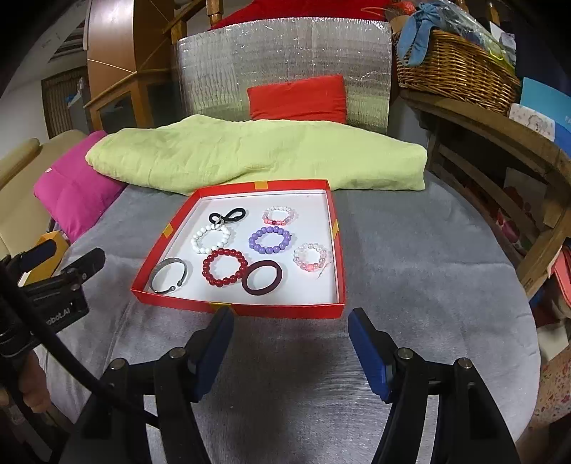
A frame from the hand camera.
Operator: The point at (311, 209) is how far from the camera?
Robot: 370 millimetres.
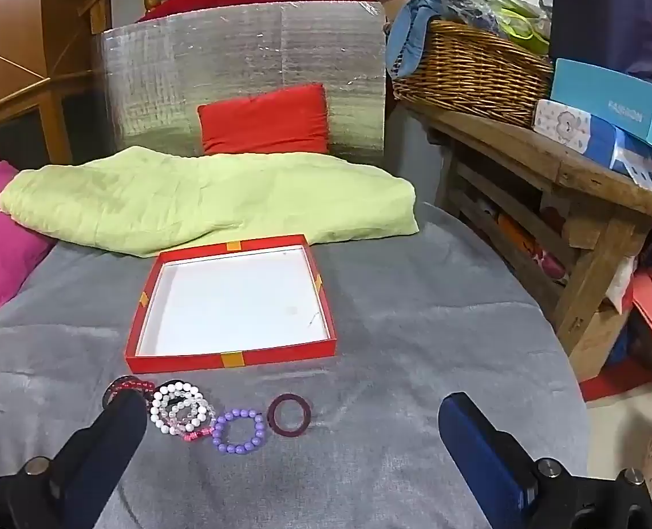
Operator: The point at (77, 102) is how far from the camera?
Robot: 902 millimetres.
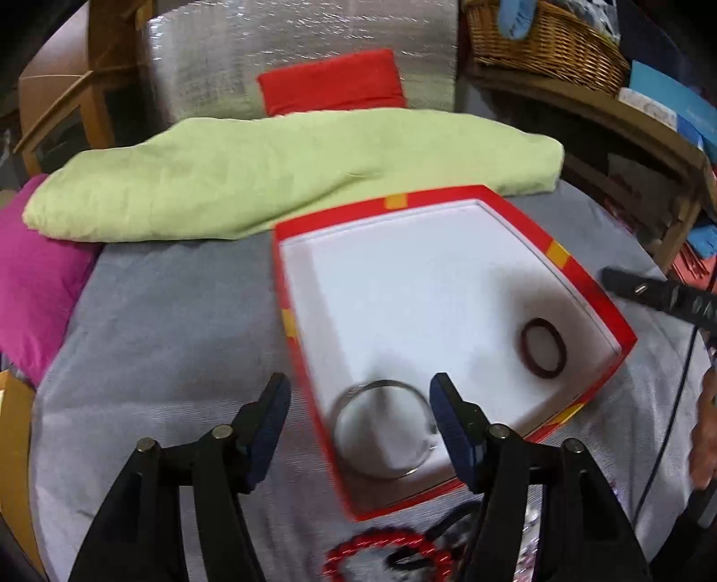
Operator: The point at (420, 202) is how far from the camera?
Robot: 300 millimetres.
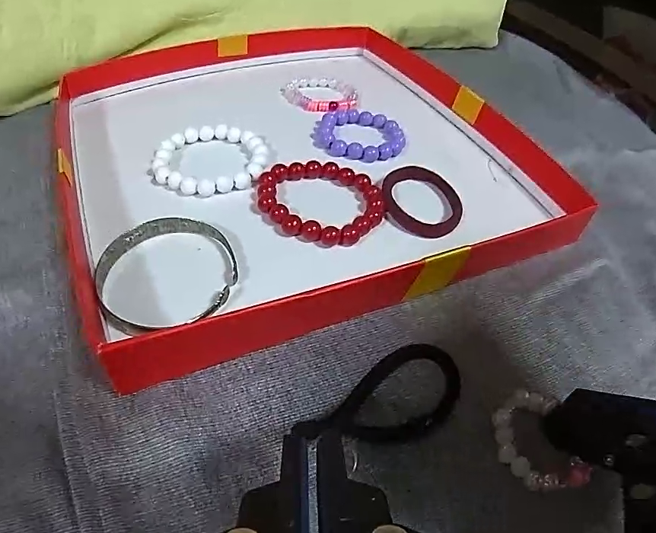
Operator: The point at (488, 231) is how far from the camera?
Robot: 245 millimetres.
